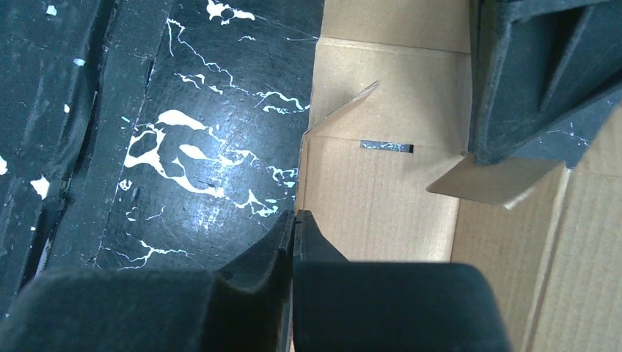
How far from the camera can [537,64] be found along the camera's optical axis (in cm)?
11.5

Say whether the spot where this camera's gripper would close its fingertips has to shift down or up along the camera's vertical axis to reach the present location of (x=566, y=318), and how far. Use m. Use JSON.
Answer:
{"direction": "down", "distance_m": 0.040}

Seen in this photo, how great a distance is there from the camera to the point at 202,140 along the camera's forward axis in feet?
0.583

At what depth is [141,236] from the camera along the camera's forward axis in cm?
18.1

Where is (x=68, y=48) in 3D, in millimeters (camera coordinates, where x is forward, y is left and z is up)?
(175, 135, 73)

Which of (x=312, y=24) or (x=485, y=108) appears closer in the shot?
(x=485, y=108)

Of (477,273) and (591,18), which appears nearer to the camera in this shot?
(477,273)

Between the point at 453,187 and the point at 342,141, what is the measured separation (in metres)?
0.063

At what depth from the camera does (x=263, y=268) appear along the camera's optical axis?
79 mm

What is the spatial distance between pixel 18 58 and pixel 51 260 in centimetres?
11.6

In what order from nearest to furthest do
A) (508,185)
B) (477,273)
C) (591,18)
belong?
(477,273)
(591,18)
(508,185)

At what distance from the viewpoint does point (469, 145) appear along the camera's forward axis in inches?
6.78

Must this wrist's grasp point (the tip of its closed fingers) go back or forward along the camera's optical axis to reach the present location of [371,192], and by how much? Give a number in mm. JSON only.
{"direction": "forward", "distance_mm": 33}

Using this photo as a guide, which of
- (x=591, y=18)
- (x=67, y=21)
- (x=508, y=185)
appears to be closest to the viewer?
(x=591, y=18)

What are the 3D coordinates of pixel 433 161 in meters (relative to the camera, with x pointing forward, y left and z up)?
(0.182, -0.070, 0.010)

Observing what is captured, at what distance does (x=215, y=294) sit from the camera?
3.5cm

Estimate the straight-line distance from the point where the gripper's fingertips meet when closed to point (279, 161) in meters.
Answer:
0.042

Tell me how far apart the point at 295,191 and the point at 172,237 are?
0.075 meters

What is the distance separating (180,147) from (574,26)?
17.8cm

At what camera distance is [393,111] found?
0.587 feet

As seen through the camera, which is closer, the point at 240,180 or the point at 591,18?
the point at 591,18

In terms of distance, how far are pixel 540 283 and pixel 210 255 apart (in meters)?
0.163

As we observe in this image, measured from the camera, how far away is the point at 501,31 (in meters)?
0.100

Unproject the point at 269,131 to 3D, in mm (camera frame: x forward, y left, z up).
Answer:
(178, 24, 27)

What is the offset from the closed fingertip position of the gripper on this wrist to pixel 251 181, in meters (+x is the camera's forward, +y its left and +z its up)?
(0.031, 0.026, 0.016)

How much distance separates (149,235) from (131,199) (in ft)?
0.075

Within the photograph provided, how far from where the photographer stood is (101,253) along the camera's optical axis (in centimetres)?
18.1
